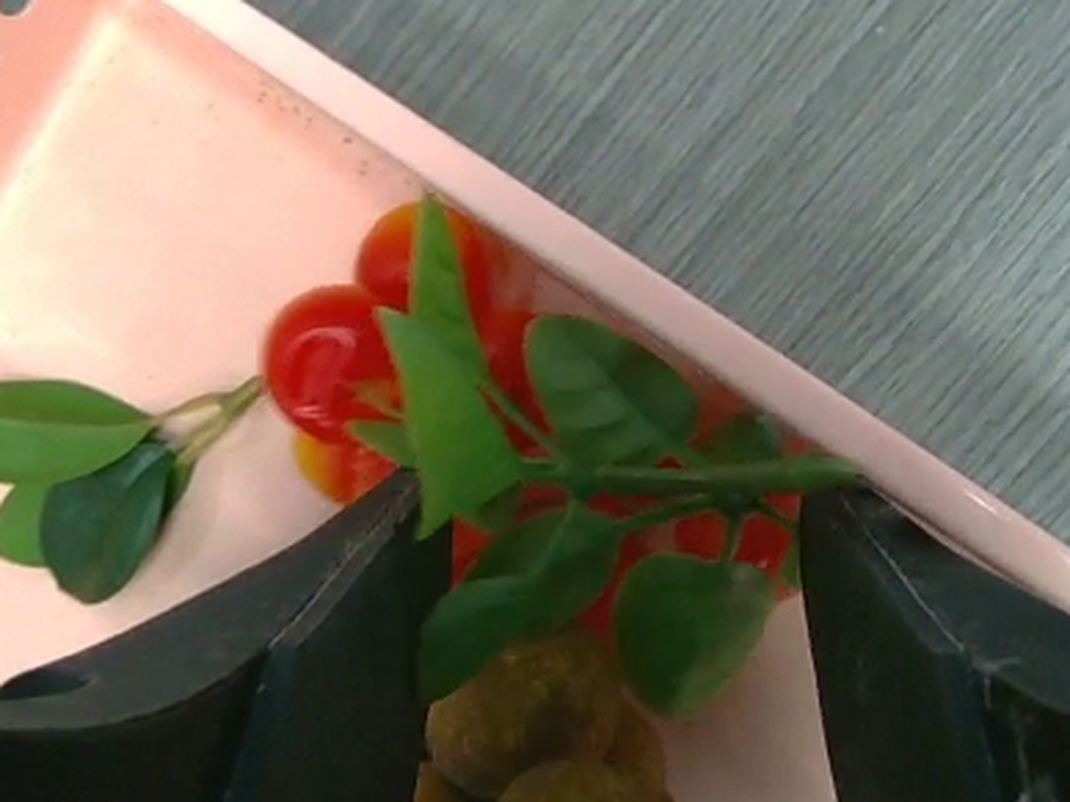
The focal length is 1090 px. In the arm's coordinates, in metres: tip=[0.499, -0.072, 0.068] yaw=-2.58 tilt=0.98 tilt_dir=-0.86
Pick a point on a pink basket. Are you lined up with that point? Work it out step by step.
Pink basket: pixel (56, 161)
Where the gripper would land if lowered straight down: (622, 489)
Gap right in the picture: about -0.130 m
Gap up in the picture: about 0.065 m
Picture right, in the arm's axes = (cos(yaw), sin(yaw)) = (cos(-2.58), sin(-2.58)) = (-0.846, -0.533)
Picture up, in the arm's axes = (-sin(yaw), cos(yaw)) = (0.533, -0.846)
Move = gap right * picture right + gap up * picture up = -0.130 * (-0.846, -0.533) + 0.065 * (0.533, -0.846) = (0.145, 0.014) m
New position = tip + move = (0.499, -0.072) + (0.145, 0.014) = (0.644, -0.058) m
Length of the move = sqrt(0.145^2 + 0.014^2) = 0.146 m
Lined up (within 0.02 m)? 0.146 >= 0.02, so no
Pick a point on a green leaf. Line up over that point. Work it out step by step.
Green leaf: pixel (26, 431)
Where the gripper would land if lowered straight down: (622, 489)
Gap right in the picture: about -0.128 m
Gap up in the picture: about 0.009 m
Picture right, in the arm's axes = (cos(yaw), sin(yaw)) = (cos(-2.58), sin(-2.58)) = (-0.846, -0.533)
Picture up, in the arm's axes = (-sin(yaw), cos(yaw)) = (0.533, -0.846)
Move = gap right * picture right + gap up * picture up = -0.128 * (-0.846, -0.533) + 0.009 * (0.533, -0.846) = (0.113, 0.061) m
New position = tip + move = (0.499, -0.072) + (0.113, 0.061) = (0.612, -0.011) m
Length of the move = sqrt(0.113^2 + 0.061^2) = 0.128 m
Lined up already (within 0.02 m)? 0.128 >= 0.02, so no
